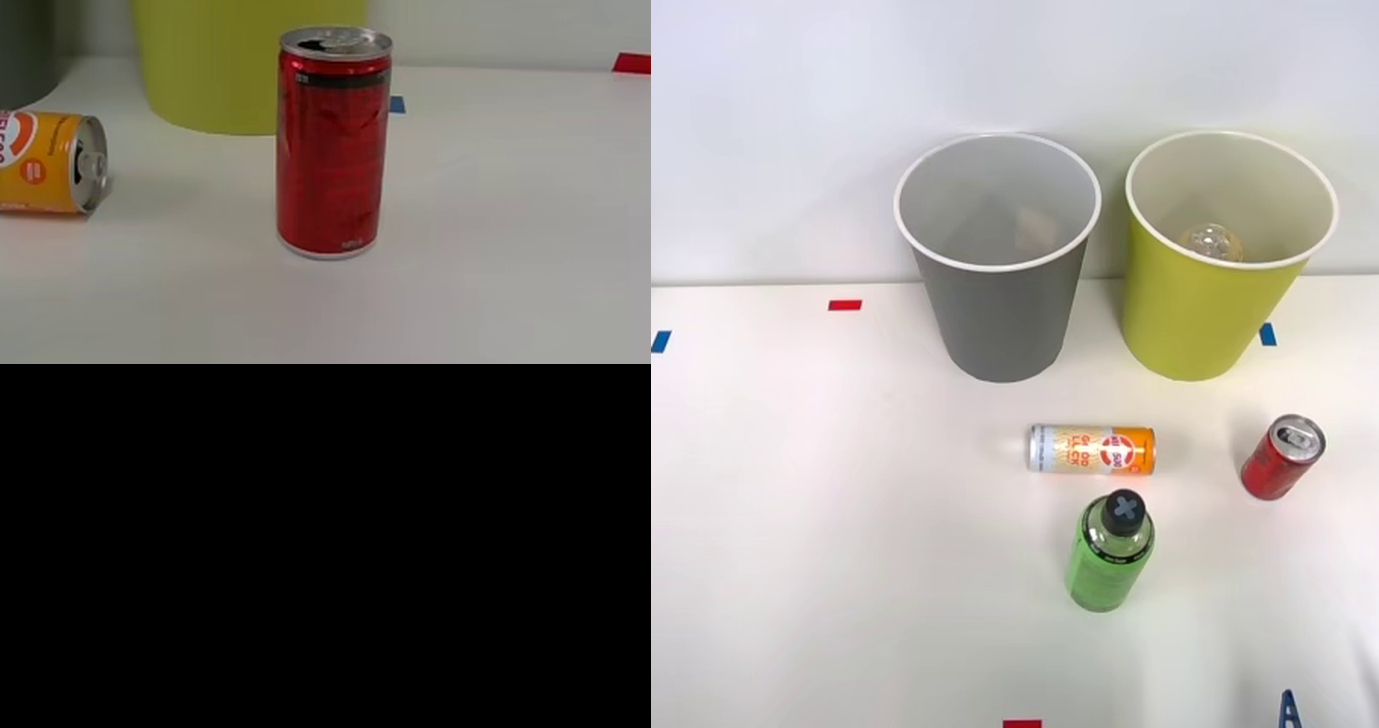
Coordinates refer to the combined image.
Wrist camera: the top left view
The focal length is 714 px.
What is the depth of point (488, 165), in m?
0.47
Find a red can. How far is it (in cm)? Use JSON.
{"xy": [332, 143], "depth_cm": 32.1}
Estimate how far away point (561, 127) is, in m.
0.53
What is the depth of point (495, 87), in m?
0.61
